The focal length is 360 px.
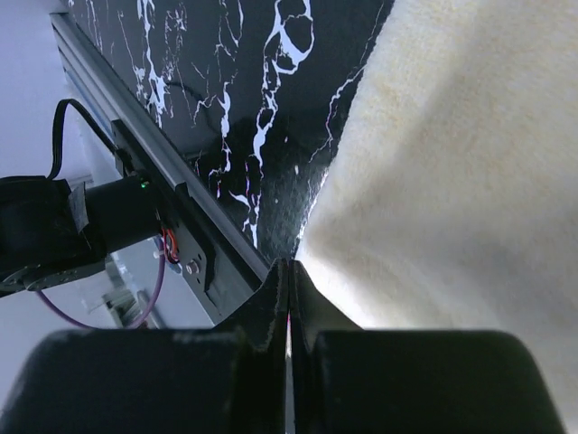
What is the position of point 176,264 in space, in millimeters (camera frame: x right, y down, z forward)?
(-134, 50, 408)

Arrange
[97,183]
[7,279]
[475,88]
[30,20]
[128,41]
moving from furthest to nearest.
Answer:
[97,183] → [30,20] → [128,41] → [7,279] → [475,88]

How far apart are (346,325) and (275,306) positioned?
2.1 centimetres

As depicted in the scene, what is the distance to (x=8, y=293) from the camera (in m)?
0.266

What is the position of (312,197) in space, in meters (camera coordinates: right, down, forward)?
(0.009, -0.011, 0.172)

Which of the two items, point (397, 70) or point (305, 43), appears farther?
point (305, 43)

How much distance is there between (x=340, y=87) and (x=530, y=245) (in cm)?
8.4

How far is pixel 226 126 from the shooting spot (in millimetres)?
210

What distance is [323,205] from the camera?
14.1 centimetres

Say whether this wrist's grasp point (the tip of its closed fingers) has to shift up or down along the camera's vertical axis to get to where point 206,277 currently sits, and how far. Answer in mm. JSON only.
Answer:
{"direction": "down", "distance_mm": 31}

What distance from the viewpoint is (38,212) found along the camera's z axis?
0.269 metres

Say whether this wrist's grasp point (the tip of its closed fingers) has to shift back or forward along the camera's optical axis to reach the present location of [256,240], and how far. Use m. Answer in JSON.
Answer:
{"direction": "forward", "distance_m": 0.085}

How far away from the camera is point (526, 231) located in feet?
0.308

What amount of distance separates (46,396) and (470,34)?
10.5 cm

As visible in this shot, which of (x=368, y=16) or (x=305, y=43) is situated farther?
(x=305, y=43)

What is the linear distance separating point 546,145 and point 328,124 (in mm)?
80

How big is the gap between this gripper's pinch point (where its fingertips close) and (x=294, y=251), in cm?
5.2

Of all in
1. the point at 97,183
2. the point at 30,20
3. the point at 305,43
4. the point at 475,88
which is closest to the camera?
the point at 475,88

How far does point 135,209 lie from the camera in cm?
31.8

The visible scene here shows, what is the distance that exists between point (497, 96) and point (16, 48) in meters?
0.580

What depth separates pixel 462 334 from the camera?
3.4 centimetres

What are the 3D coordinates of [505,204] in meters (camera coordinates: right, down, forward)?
(0.058, -0.004, 0.095)

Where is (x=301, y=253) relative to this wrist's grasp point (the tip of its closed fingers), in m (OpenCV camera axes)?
(0.006, -0.004, 0.022)

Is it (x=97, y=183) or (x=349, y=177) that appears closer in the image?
(x=349, y=177)

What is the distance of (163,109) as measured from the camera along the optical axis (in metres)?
0.276

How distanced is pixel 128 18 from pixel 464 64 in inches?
10.51

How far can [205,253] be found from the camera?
0.290m
